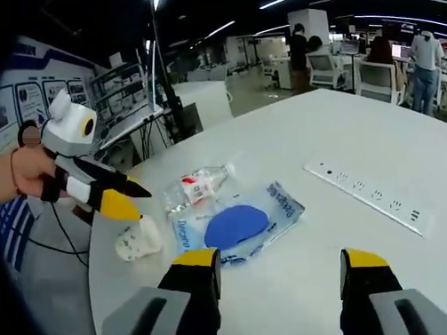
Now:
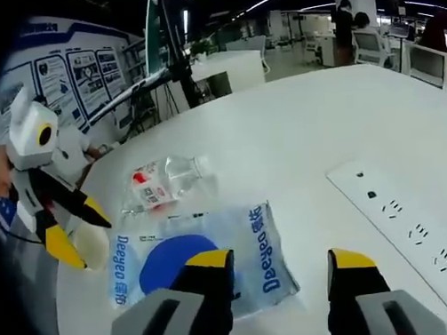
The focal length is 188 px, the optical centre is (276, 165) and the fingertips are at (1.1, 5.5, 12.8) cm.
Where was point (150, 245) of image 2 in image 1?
[206, 221]
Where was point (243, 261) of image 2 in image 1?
[272, 209]
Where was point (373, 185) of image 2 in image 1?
[330, 166]
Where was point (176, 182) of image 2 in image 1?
[215, 181]
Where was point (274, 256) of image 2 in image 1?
[288, 200]
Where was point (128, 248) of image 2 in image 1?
[187, 227]
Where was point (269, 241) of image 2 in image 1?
[283, 195]
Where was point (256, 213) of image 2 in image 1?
[270, 188]
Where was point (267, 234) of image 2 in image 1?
[281, 193]
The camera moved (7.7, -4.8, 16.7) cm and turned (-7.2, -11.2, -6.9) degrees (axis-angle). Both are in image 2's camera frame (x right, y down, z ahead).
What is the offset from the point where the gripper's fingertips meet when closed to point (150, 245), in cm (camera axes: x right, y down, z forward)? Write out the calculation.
Match in image 1: (206, 221)
Lens distortion: too large to triangulate
Estimated depth ≈ 16.9 cm
Right of the camera ≈ -14.9 cm
Down from the camera ≈ 9.5 cm
Offset = (right, down, depth) - fingertips = (-14.9, 9.5, 16.9) - (1.1, 5.5, 12.8) = (-16.0, 4.0, 4.1) cm
Would closing now pinch that exact spot? no
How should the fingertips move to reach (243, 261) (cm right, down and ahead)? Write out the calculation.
Match in image 1: (272, 209)
Lens distortion: too large to triangulate
Estimated depth ≈ 15.1 cm
Right of the camera ≈ -3.0 cm
Down from the camera ≈ 8.7 cm
Offset = (right, down, depth) - fingertips = (-3.0, 8.7, 15.1) - (1.1, 5.5, 12.8) = (-4.1, 3.2, 2.3) cm
Would closing now pinch that exact spot? no
